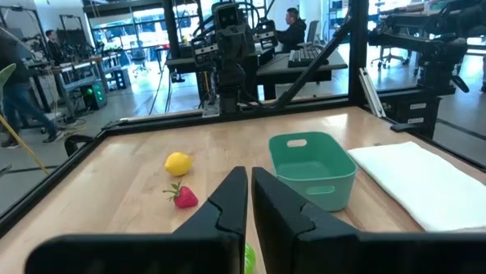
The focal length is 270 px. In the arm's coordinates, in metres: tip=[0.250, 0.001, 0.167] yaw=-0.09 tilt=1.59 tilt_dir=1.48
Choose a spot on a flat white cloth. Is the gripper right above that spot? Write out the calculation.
Flat white cloth: pixel (416, 179)
Spot straight below the gripper: below the image
Gap right in the image ≈ 0.242 m
Gap up in the image ≈ 0.238 m
Image right, in the arm's axes = (cos(yaw), sin(yaw)) = (cos(-0.09), sin(-0.09)) = (0.996, -0.090)
Image up, in the arm's axes = (-sin(yaw), cos(yaw)) = (0.090, 0.996)
Move = gap right × image right + gap up × image up = 0.242 × (0.996, -0.090) + 0.238 × (0.090, 0.996) = (0.262, 0.215) m
New position = tip + move = (0.250, 0.001) + (0.262, 0.215) = (0.512, 0.216) m
Length of the move = √(0.262² + 0.215²) = 0.339 m
Lined up (within 0.02 m)? 0.339 ≥ 0.02, so no
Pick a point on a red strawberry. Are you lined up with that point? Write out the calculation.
Red strawberry: pixel (183, 197)
Spot straight below the gripper: below the image
Gap right in the image ≈ -0.094 m
Gap up in the image ≈ 0.242 m
Image right, in the arm's axes = (cos(yaw), sin(yaw)) = (cos(-0.09), sin(-0.09)) = (0.996, -0.090)
Image up, in the arm's axes = (-sin(yaw), cos(yaw)) = (0.090, 0.996)
Move = gap right × image right + gap up × image up = -0.094 × (0.996, -0.090) + 0.242 × (0.090, 0.996) = (-0.072, 0.249) m
New position = tip + move = (0.250, 0.001) + (-0.072, 0.249) = (0.178, 0.250) m
Length of the move = √((-0.072)² + 0.249²) = 0.259 m
Lined up (within 0.02 m)? 0.259 ≥ 0.02, so no
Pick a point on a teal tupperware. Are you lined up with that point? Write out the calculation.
Teal tupperware: pixel (311, 169)
Spot straight below the gripper: below the image
Gap right in the image ≈ 0.111 m
Gap up in the image ≈ 0.303 m
Image right, in the arm's axes = (cos(yaw), sin(yaw)) = (cos(-0.09), sin(-0.09)) = (0.996, -0.090)
Image up, in the arm's axes = (-sin(yaw), cos(yaw)) = (0.090, 0.996)
Move = gap right × image right + gap up × image up = 0.111 × (0.996, -0.090) + 0.303 × (0.090, 0.996) = (0.138, 0.292) m
New position = tip + move = (0.250, 0.001) + (0.138, 0.292) = (0.388, 0.293) m
Length of the move = √(0.138² + 0.292²) = 0.323 m
Lined up (within 0.02 m)? 0.323 ≥ 0.02, so no
